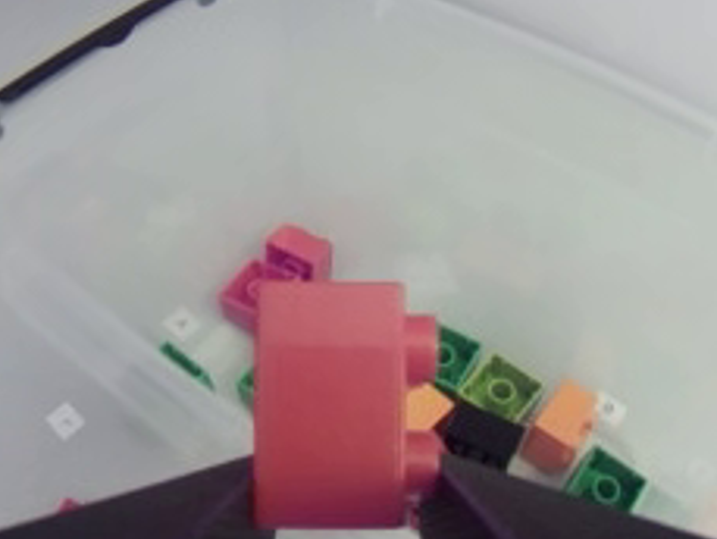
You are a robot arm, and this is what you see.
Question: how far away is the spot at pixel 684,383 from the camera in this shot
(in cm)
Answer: 28.1

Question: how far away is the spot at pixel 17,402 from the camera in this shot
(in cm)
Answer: 34.8

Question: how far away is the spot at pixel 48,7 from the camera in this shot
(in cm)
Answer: 62.8

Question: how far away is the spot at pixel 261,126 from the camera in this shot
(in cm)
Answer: 34.3

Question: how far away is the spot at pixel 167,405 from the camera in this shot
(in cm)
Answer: 15.8

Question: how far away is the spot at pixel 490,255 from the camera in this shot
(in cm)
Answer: 31.7

